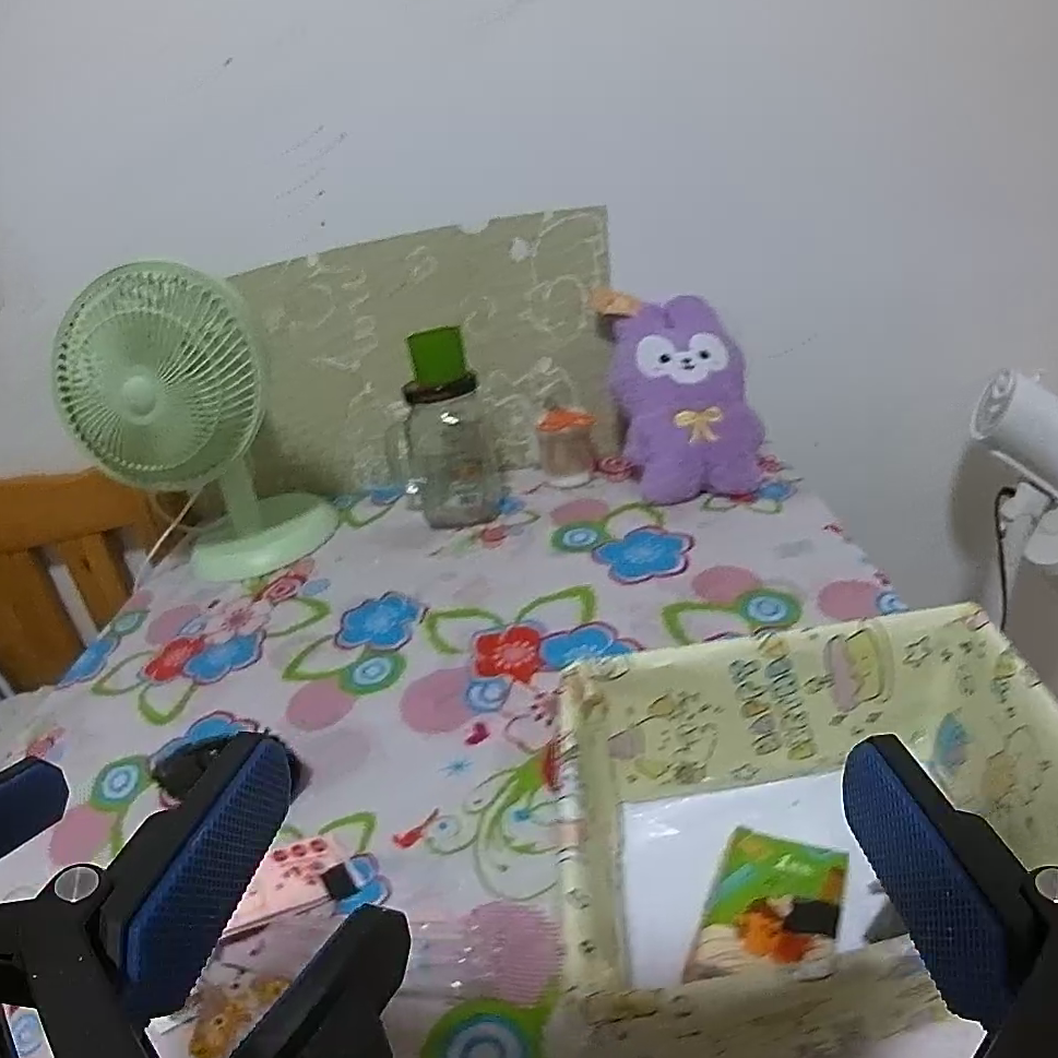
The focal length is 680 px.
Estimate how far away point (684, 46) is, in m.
0.55
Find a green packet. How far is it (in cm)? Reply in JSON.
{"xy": [772, 904], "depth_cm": 22.4}
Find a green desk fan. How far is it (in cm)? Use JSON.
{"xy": [161, 396], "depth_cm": 47.6}
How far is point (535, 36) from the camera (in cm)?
54.5
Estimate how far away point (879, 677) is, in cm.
27.7
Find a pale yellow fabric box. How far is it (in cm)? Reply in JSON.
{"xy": [799, 686], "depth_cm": 27.8}
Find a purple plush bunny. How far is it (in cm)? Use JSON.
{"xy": [692, 400], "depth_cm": 61.1}
